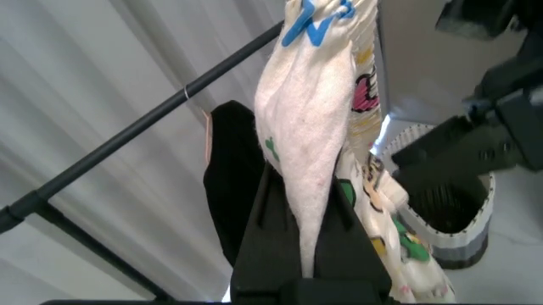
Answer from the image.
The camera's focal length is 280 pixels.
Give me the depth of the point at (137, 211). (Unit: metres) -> 1.079 m.
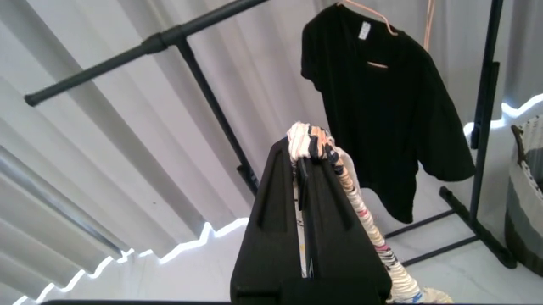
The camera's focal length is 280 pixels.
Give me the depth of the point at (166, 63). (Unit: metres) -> 0.997 m.
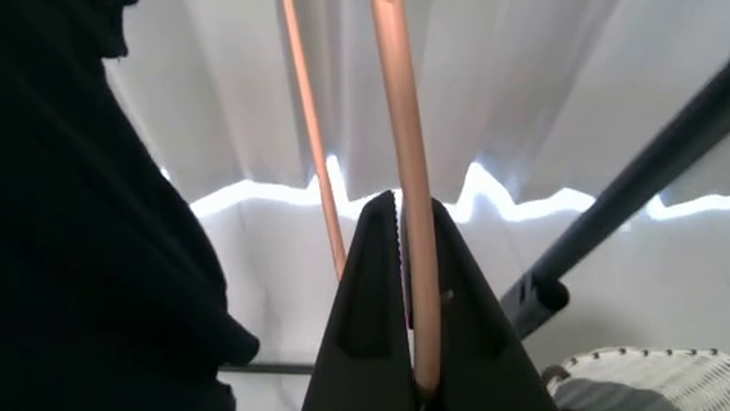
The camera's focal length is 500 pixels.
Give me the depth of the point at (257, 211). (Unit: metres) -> 1.200 m.
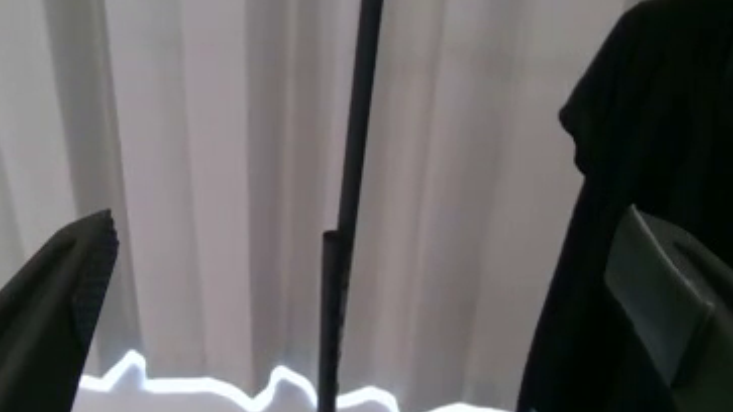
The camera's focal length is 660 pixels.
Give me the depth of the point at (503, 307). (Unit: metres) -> 1.393 m.
